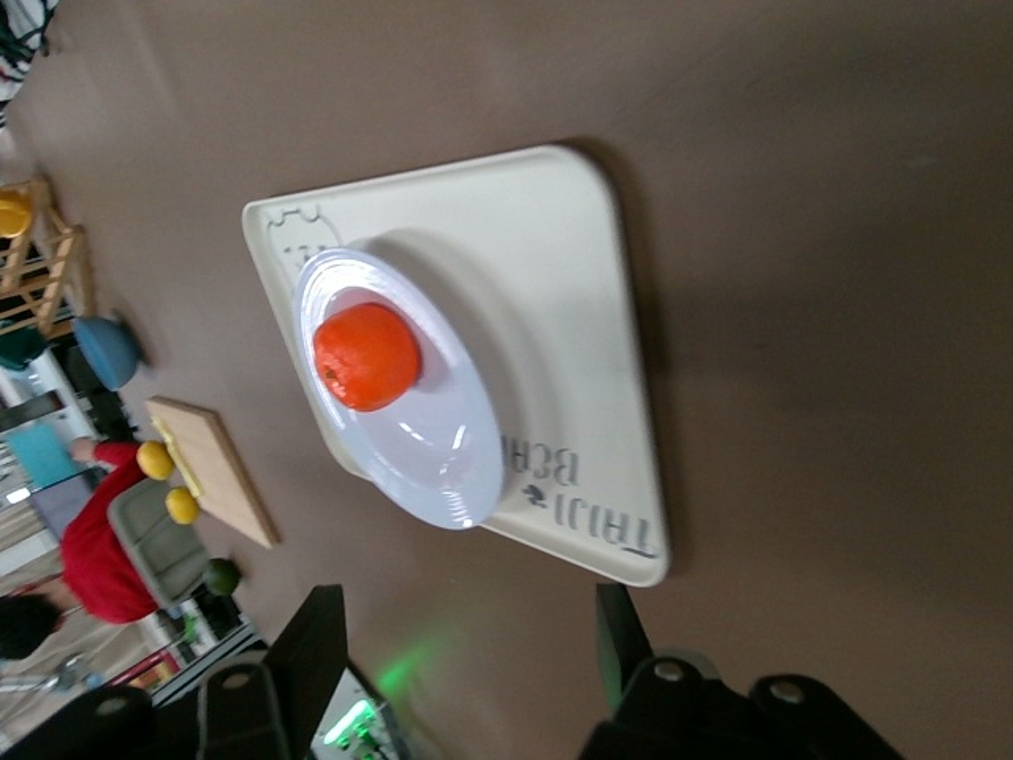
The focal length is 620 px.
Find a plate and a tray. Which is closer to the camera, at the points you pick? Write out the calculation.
Plate: pixel (436, 459), depth ~ 48.2 cm
Tray: pixel (554, 269), depth ~ 32.4 cm
Depths: 32.4 < 48.2
Closer to the camera: tray
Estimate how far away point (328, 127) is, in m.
0.408
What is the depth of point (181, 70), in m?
0.509
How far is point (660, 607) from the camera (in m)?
0.394
